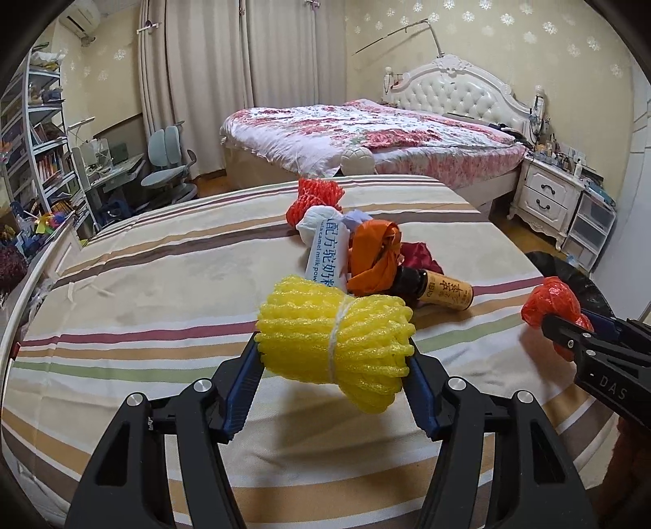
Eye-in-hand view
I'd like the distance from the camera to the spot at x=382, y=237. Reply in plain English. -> Relative to the camera, the spot at x=382, y=237 sits at a depth of 0.17 m.
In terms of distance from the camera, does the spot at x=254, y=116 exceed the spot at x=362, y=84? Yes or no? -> no
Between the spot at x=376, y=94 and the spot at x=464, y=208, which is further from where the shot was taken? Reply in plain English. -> In terms of distance to the camera, between the spot at x=464, y=208 and the spot at x=376, y=94 the larger belongs to the spot at x=376, y=94.
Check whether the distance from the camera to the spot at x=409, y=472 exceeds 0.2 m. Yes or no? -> no
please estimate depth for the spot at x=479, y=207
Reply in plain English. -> The depth at the spot at x=479, y=207 is 1.25 m.
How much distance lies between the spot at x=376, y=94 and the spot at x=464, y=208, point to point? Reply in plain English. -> The spot at x=464, y=208 lies at a distance from the spot at x=376, y=94 of about 3.14 m.
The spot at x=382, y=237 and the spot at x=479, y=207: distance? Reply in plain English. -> The actual distance between the spot at x=382, y=237 and the spot at x=479, y=207 is close to 1.43 m.
